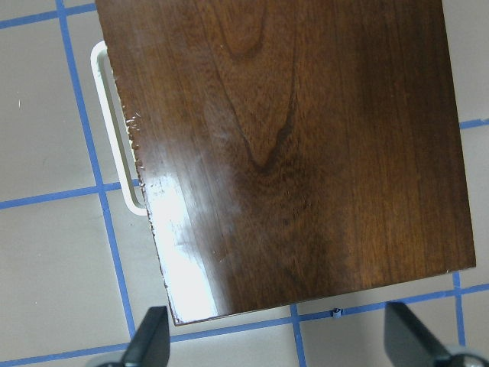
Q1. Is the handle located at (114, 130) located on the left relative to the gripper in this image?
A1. yes

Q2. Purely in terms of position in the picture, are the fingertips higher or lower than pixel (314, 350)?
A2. higher

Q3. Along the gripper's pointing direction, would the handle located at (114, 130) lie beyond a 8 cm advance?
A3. yes

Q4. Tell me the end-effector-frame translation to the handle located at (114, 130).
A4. left by 14.0 cm, up by 8.9 cm, forward by 18.8 cm

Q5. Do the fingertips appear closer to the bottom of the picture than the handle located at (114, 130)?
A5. yes

